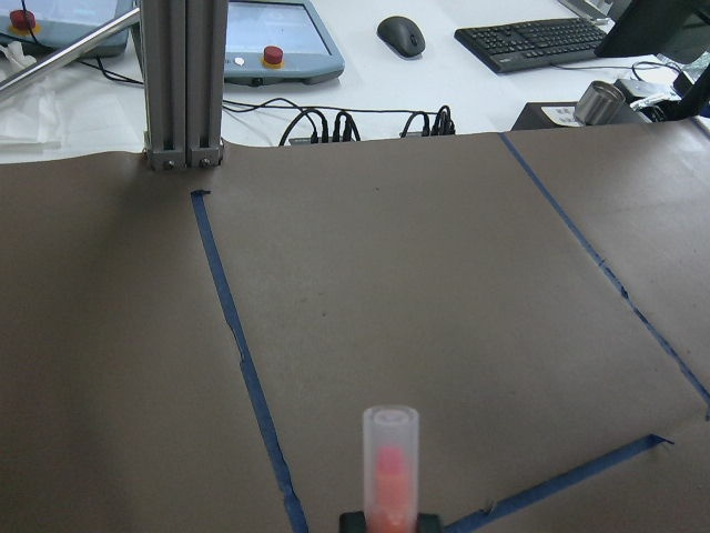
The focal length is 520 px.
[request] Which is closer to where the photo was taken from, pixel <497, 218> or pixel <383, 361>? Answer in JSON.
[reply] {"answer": "pixel <383, 361>"}
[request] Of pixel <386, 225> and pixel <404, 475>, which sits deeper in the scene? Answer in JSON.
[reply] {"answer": "pixel <386, 225>"}
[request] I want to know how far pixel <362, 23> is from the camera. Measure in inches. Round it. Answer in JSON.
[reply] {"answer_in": 39}
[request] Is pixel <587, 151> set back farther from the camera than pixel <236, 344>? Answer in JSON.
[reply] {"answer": true}
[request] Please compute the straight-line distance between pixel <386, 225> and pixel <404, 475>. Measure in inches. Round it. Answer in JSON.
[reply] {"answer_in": 15}
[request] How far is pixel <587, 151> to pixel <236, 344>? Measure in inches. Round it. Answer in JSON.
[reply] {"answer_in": 22}
